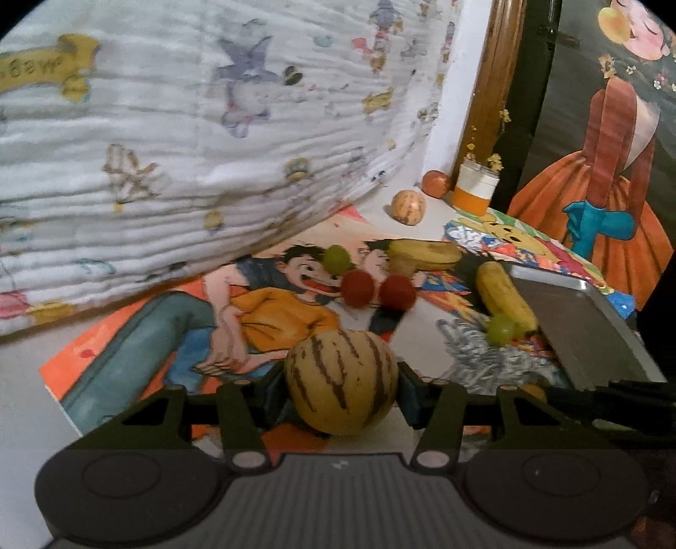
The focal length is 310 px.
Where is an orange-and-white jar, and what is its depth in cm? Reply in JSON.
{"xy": [475, 190], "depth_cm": 55.9}
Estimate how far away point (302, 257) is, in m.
0.29
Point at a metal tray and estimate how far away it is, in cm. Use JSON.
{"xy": [587, 321], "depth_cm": 31.6}
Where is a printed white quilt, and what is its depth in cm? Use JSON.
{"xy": [169, 139], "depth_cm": 12.7}
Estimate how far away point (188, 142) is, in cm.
13.7
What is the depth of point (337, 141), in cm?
25.7
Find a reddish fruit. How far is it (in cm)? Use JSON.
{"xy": [436, 183], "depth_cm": 61.7}
